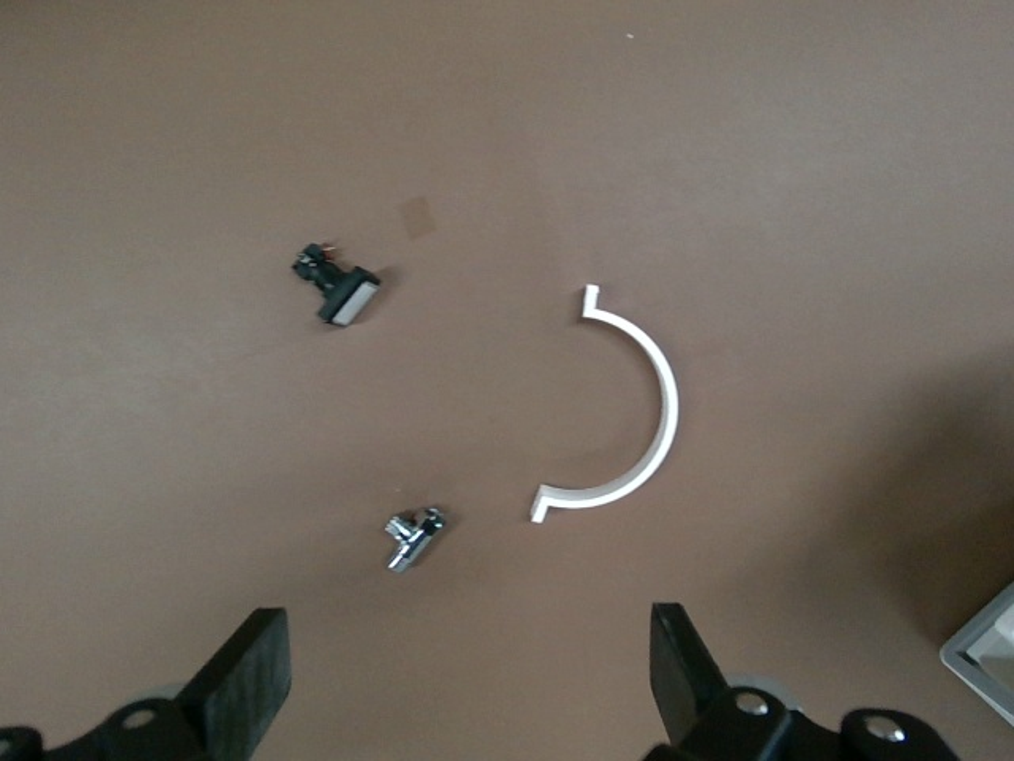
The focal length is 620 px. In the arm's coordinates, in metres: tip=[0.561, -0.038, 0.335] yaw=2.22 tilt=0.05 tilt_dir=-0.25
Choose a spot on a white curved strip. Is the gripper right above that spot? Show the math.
White curved strip: at (669, 413)
Where the gripper would land: (517, 413)
Gap right in the image ~ 0.120 m
Gap up in the image ~ 0.002 m
Image right, in the arm's axes = (cos(yaw), sin(yaw)) = (cos(2.22), sin(2.22)) = (-0.605, 0.797)
Image up, in the arm's axes = (-sin(yaw), cos(yaw)) = (-0.797, -0.605)
Move = gap right * image right + gap up * image up = 0.120 * (-0.605, 0.797) + 0.002 * (-0.797, -0.605) = (-0.074, 0.094) m
Goal = tip + move = (0.561, -0.038) + (-0.074, 0.094) = (0.487, 0.056) m
Length of the move = sqrt((-0.074)**2 + 0.094**2) = 0.120 m
Lined up (within 0.02 m)? 0.120 >= 0.02, so no
